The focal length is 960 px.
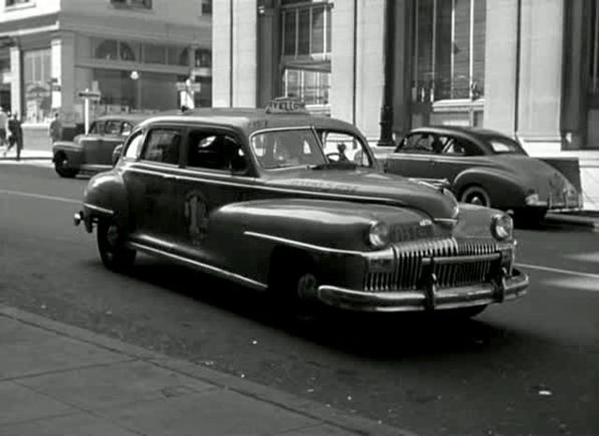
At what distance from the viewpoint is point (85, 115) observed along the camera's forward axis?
41.3m

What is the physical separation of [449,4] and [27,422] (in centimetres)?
2307

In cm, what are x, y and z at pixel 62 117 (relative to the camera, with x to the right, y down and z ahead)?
(-1033, -438, 4191)

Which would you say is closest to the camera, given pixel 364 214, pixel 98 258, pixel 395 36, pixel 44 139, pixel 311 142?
pixel 364 214

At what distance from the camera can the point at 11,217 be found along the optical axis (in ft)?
53.1

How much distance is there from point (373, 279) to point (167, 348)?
5.64ft

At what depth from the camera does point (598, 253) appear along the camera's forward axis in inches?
522

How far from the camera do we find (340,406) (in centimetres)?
608

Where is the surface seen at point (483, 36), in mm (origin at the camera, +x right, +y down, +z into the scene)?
(4876, -4801, 25516)

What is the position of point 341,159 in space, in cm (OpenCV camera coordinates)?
(40, -56, 925)

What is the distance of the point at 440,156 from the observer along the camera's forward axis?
17516 mm

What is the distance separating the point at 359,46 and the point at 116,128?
773 cm

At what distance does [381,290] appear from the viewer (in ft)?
24.0

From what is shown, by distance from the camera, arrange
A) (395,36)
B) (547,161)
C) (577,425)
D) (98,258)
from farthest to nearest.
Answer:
(395,36) → (547,161) → (98,258) → (577,425)

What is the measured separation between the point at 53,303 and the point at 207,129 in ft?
7.32

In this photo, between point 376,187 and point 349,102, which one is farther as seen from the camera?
point 349,102

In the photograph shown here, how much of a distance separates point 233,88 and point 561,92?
1281 centimetres

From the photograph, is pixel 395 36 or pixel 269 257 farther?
pixel 395 36

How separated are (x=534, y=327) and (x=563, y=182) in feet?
29.2

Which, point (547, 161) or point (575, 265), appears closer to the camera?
point (575, 265)

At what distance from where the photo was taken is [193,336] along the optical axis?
800cm

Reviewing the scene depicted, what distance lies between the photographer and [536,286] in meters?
10.4

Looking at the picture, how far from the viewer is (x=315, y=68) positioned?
30609 mm
